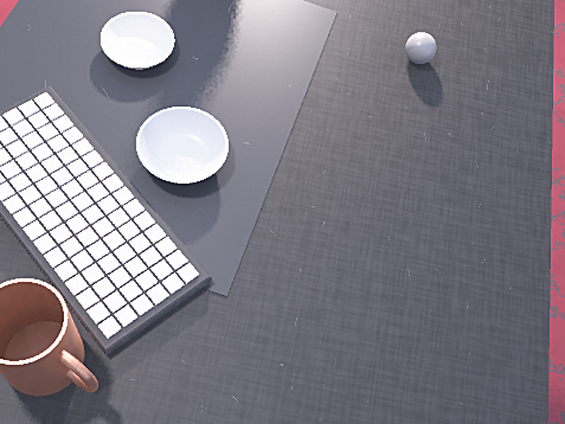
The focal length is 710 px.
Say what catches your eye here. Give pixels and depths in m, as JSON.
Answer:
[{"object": "bowl", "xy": [137, 39], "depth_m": 0.885}, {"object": "ball", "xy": [421, 47], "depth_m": 0.896}, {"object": "keyboard", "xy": [78, 217], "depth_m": 0.748}]

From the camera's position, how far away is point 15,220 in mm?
741

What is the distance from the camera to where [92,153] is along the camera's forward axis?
786 mm

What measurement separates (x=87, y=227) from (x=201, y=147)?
6.40 inches

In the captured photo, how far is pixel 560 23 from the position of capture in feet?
6.41

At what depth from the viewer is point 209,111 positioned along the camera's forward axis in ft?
2.79

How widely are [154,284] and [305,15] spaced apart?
42.9 cm

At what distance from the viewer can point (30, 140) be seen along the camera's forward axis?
785 millimetres

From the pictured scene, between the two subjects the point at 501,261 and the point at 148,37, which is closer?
the point at 501,261

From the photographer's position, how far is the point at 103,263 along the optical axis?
727mm

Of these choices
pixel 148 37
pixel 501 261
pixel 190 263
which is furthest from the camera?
pixel 148 37

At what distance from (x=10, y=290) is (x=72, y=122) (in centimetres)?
24.8

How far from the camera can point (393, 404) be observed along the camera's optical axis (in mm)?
710

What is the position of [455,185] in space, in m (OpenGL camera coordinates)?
(0.209, 0.032, -0.846)

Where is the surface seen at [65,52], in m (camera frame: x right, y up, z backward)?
(-0.260, 0.191, -0.867)

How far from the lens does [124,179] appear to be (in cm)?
77.9

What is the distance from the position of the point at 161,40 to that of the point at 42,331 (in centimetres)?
38.7
